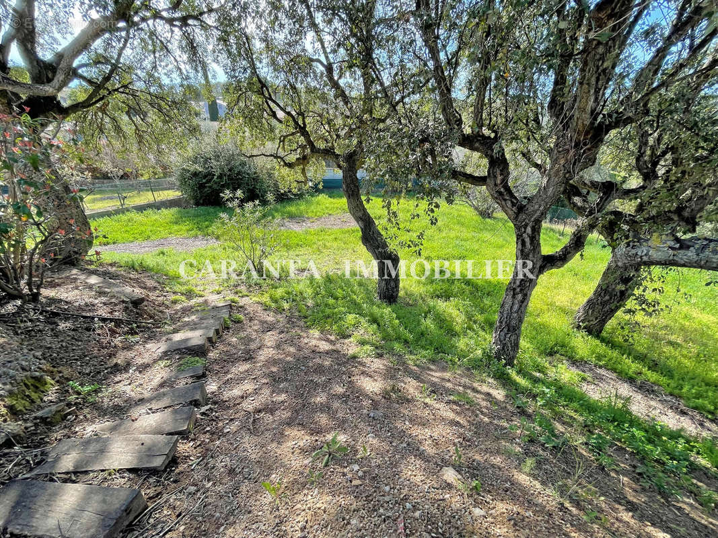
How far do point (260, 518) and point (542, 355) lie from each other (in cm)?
443

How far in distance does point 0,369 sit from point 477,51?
454cm

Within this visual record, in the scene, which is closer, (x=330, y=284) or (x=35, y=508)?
(x=35, y=508)

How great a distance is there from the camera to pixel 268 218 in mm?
6094

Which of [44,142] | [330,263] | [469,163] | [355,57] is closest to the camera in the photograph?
[44,142]

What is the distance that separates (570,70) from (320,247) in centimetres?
719

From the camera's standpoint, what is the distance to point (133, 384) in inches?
102

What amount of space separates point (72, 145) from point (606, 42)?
16.5 feet

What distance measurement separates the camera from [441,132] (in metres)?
2.76

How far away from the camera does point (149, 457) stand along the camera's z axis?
5.76 ft

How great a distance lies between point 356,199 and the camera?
198 inches

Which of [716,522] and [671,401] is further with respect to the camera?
[671,401]

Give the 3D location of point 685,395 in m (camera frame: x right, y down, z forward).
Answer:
(4.45, 1.72, 3.76)

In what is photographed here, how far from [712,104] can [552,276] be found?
5.32 m

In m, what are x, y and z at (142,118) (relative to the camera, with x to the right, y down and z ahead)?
(-4.99, -3.47, 6.38)

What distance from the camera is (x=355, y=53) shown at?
344 centimetres

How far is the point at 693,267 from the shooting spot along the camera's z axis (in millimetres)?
3184

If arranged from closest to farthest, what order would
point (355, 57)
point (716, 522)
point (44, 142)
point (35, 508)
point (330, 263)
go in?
point (35, 508) < point (716, 522) < point (44, 142) < point (355, 57) < point (330, 263)

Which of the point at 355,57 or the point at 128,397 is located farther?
the point at 355,57

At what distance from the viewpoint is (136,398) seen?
7.82 feet

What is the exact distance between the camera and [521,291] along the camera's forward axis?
11.9ft

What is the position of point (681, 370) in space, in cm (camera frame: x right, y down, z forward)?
(488, 153, 418)

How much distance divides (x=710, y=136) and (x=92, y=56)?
30.3 feet
